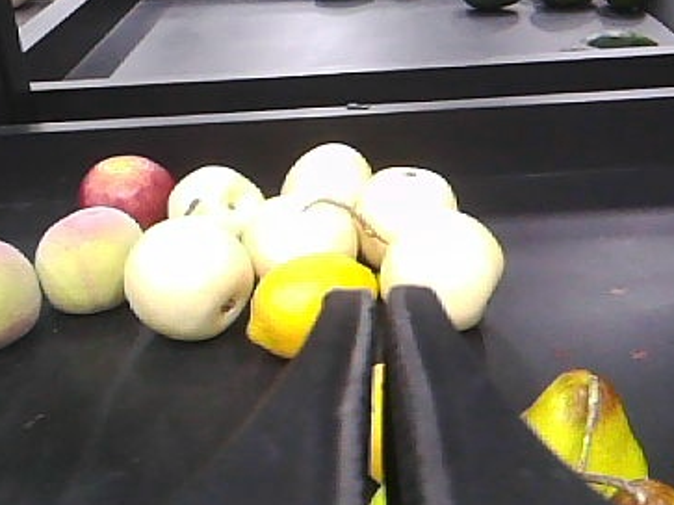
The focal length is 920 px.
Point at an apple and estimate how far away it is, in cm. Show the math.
Pixel: (188, 271)
Edges: (144, 322), (232, 234)
Size in pixels = √((232 - 144)² + (322 - 234)²) = 124 px
True size ≈ 8.1 cm
Distance = focal length · true size / size in pixels = 920 · 8.1 / 124 = 60.1 cm
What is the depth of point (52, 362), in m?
0.620
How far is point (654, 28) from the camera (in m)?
1.254
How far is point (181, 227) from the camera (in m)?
0.626
